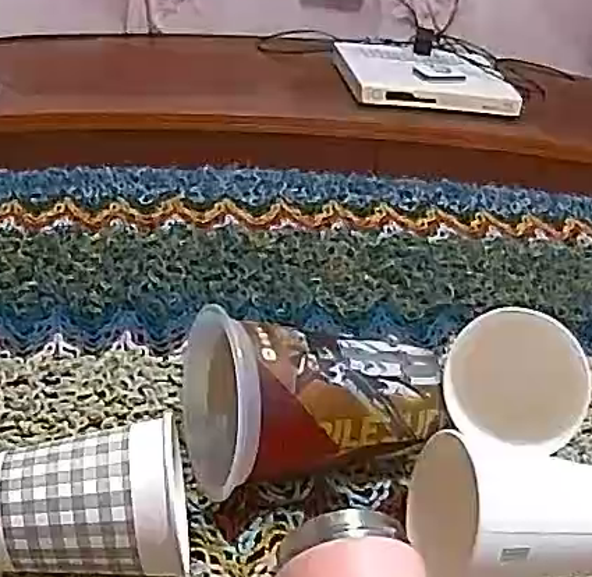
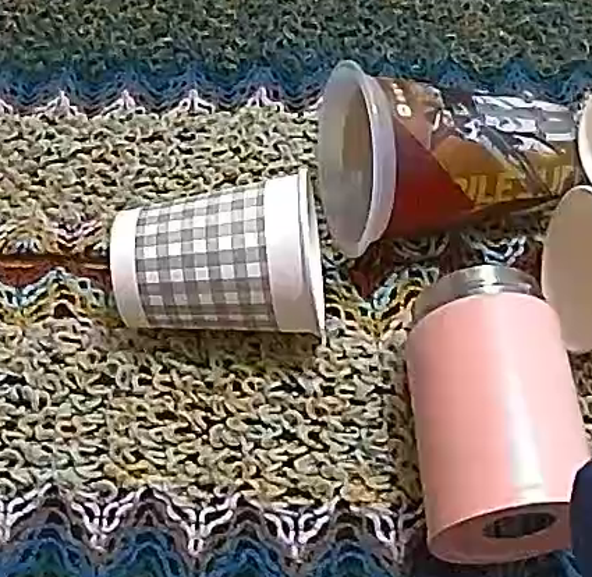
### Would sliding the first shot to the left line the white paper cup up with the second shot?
no

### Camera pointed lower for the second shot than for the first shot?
yes

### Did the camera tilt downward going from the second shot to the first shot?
no

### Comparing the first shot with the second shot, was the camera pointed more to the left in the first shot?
no

